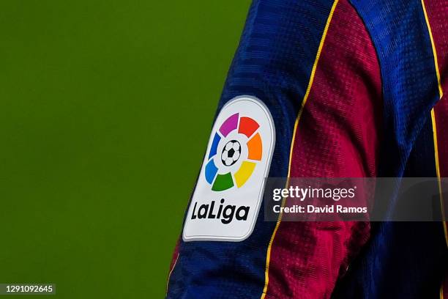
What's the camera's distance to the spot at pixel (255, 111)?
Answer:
71.3 cm
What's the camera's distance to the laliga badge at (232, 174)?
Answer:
71.1 cm
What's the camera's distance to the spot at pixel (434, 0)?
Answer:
74.0 cm
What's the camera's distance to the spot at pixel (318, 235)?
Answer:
70.1 cm
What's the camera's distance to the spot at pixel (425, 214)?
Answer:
73.1 cm
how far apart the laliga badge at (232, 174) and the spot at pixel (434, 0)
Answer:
15.6 cm
